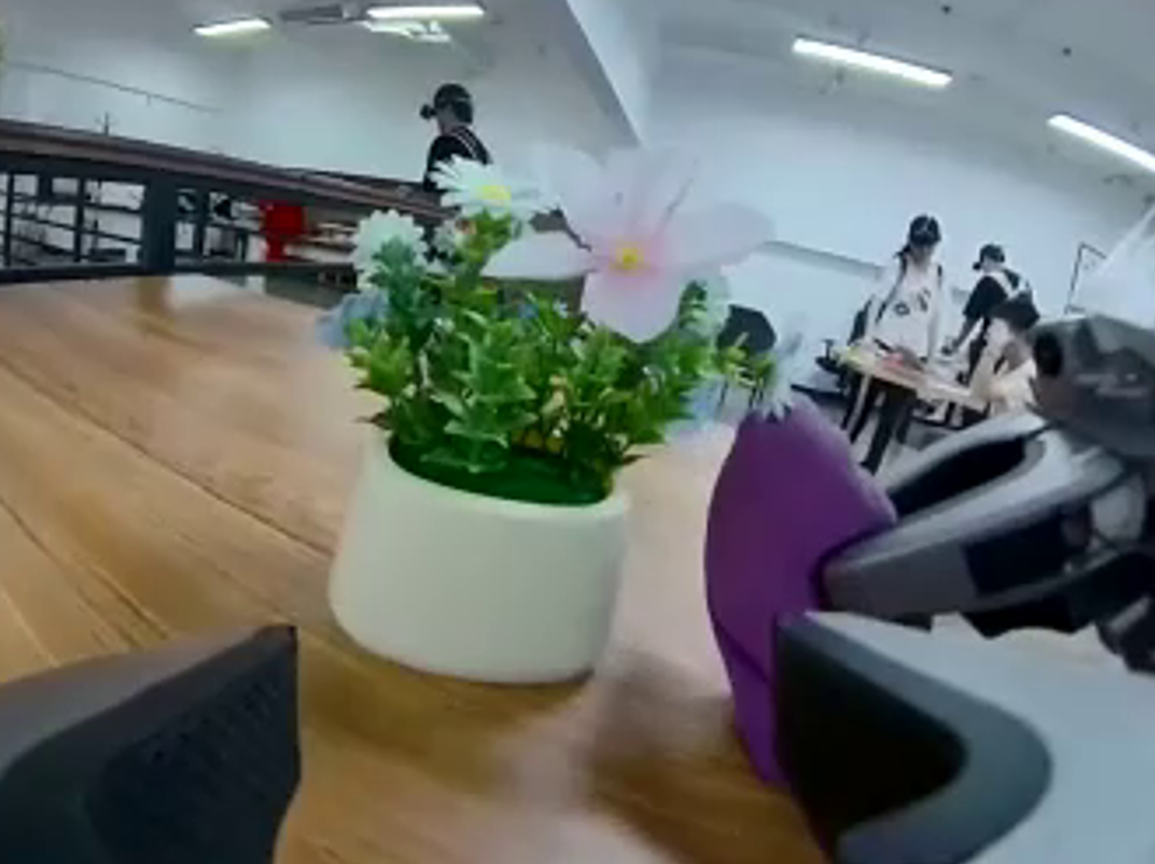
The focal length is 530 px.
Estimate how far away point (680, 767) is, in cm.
16.0
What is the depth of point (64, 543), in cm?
19.2
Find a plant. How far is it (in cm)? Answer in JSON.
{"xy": [523, 386], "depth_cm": 17.7}
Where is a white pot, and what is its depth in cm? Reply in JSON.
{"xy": [446, 578], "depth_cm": 18.0}
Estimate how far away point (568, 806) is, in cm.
14.1
